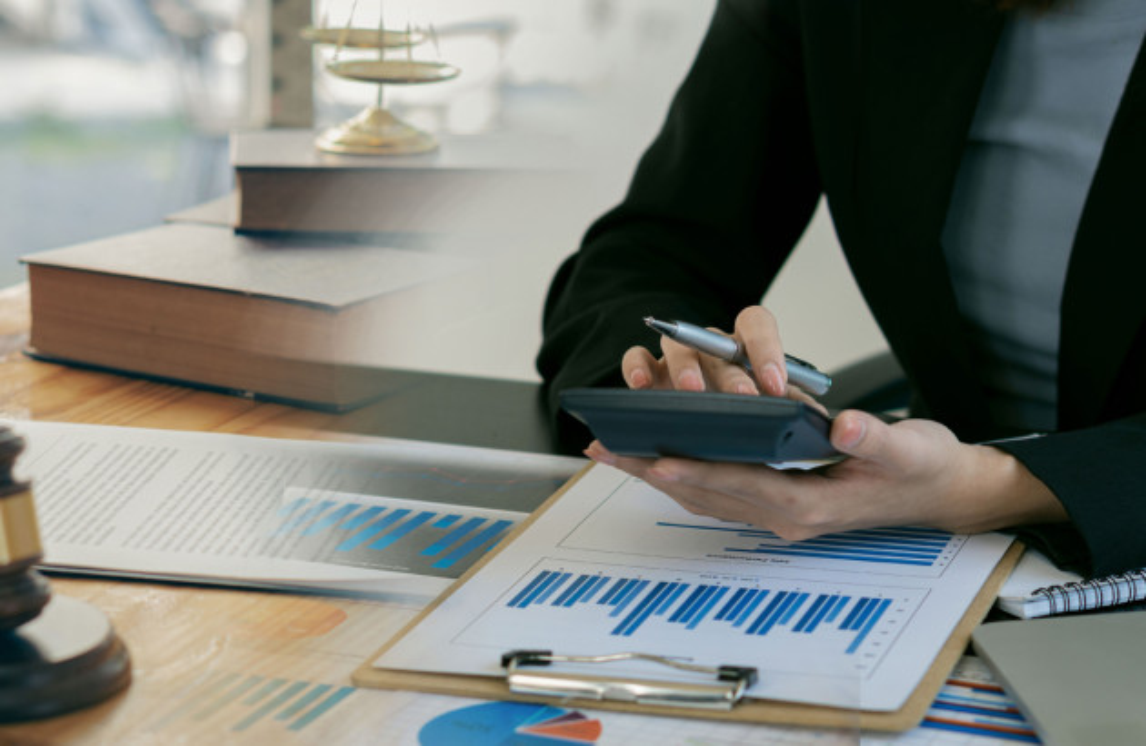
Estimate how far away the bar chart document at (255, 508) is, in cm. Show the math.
Edges: (14, 430), (574, 462)
Actual size ≈ 27.9 cm
Apparent size = sqrt((574 - 14)^2 + (462 - 430)^2) = 561 px
Focal length ≈ 2860 px
Distance from the camera = focal length * actual size / apparent size = 2860 * 27.9 / 561 = 142.2 cm
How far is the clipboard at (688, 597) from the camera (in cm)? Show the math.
Edges: (356, 681), (1021, 546)
Actual size ≈ 30.0 cm
Apparent size = sqrt((1021 - 356)^2 + (681 - 546)^2) = 679 px
Distance from the camera = focal length * actual size / apparent size = 2860 * 30.0 / 679 = 126.4 cm
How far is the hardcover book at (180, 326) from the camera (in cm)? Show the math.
Edges: (29, 346), (456, 267)
Actual size ≈ 23.1 cm
Apparent size = sqrt((456 - 29)^2 + (346 - 267)^2) = 434 px
Distance from the camera = focal length * actual size / apparent size = 2860 * 23.1 / 434 = 152.2 cm
